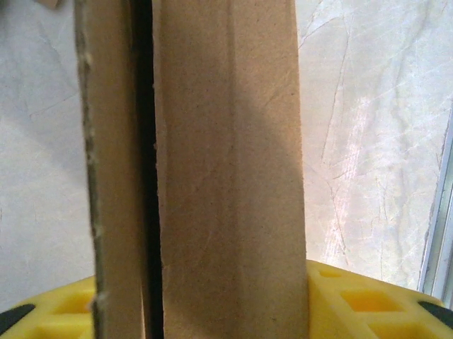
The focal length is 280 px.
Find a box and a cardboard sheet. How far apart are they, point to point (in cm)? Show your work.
Box: pixel (192, 100), depth: about 6.9 cm
Cardboard sheet: pixel (227, 85), depth: about 6.9 cm
Gap in the image plane: about 0.9 cm
Depth gap = 6.9 - 6.9 = 0.0 cm
Total distance = sqrt(gap in the image plane^2 + depth gap^2) = sqrt(0.9^2 + 0.0^2) = 0.9 cm
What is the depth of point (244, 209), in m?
0.070
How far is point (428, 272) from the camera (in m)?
0.214
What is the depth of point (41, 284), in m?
0.214
